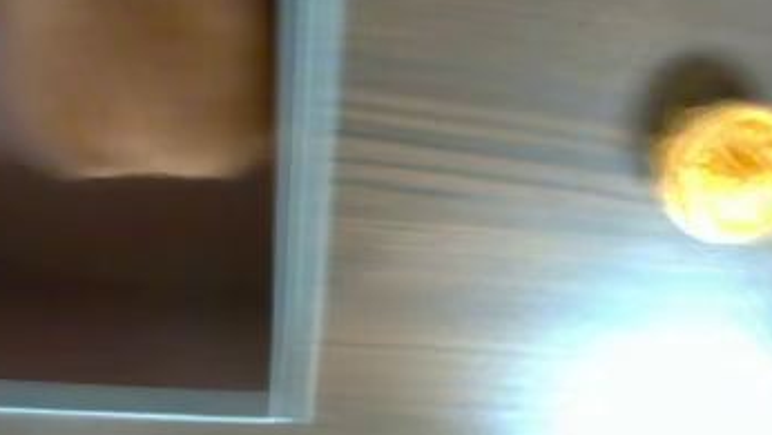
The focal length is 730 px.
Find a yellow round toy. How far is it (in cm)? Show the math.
Location: (735, 152)
Endpoints: (737, 101), (737, 242)
Apparent size = 242 - 101 = 141 px
Real size ≈ 5.3 cm
Depth = focal length × real size / apparent size = 730 × 5.3 / 141 = 27.4 cm
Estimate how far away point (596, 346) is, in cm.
31.2
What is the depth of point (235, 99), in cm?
19.0
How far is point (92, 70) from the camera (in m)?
0.18
